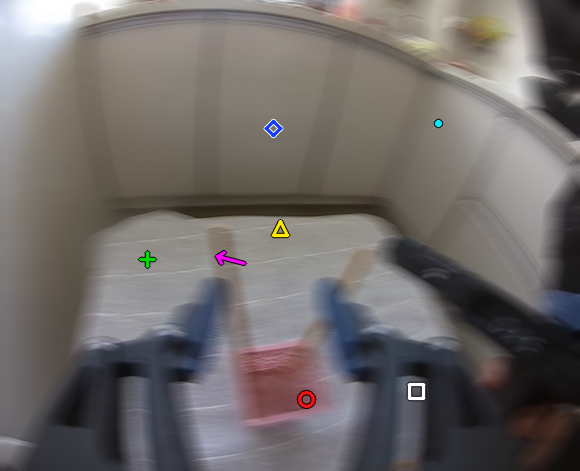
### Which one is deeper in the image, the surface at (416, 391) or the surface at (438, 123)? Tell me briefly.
The surface at (438, 123) sits farther back.

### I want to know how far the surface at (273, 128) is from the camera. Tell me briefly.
Roughly 70.4cm.

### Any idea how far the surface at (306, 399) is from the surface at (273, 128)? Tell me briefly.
Around 71.2cm.

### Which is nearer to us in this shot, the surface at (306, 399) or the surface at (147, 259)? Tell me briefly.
Closer: the surface at (306, 399)

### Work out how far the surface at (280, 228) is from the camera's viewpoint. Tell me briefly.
That's 44.3cm.

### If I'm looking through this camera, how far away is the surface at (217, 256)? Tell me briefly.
Roughly 37.6cm from the viewpoint.

